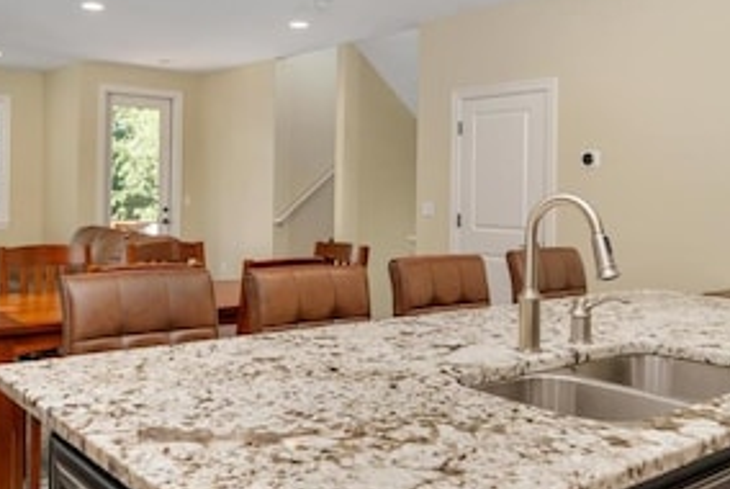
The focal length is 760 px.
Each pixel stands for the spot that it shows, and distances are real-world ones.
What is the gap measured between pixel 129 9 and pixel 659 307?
4603mm

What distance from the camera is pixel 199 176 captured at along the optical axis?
8967 mm

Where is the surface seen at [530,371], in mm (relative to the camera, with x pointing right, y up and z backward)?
(354, -270, -1688)

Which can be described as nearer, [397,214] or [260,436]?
[260,436]

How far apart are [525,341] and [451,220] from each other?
4.21 meters

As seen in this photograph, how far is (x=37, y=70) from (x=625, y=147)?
22.7 feet

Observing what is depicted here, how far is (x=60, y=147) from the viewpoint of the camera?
336 inches

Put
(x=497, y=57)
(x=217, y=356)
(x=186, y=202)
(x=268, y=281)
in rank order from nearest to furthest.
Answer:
(x=217, y=356)
(x=268, y=281)
(x=497, y=57)
(x=186, y=202)

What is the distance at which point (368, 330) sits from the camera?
202cm

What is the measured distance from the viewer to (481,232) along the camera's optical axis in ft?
18.9

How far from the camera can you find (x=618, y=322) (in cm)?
226

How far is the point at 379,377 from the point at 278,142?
650 cm

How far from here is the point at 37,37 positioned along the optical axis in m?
6.78

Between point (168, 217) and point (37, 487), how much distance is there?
5911 millimetres

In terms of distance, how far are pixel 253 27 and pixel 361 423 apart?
5.54m

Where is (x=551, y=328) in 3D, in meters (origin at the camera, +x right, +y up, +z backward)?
(0.50, -0.22, -2.12)

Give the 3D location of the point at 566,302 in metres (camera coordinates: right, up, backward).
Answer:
(0.67, -0.19, -2.63)

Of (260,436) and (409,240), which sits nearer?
(260,436)

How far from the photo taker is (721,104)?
4.47 meters

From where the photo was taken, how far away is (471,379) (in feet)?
5.18

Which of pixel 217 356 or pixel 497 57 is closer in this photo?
pixel 217 356

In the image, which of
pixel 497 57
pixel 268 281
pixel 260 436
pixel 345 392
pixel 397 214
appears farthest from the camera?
pixel 397 214

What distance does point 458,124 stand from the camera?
592 centimetres
